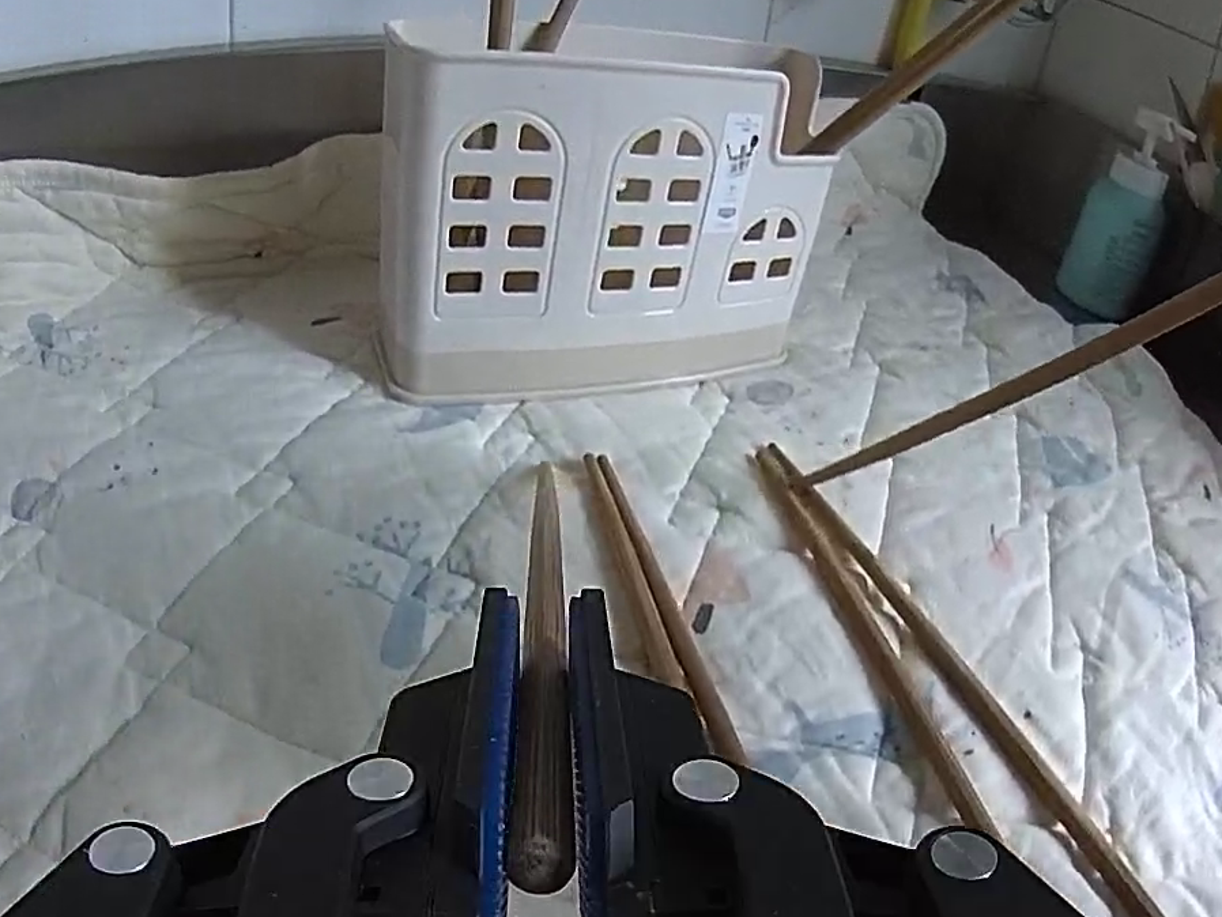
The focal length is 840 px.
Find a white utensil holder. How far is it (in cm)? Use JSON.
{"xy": [604, 212], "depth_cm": 31.4}
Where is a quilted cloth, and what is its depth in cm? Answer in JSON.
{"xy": [82, 527], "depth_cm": 25.6}
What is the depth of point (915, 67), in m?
0.316
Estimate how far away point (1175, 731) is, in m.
0.224
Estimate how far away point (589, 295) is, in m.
0.334
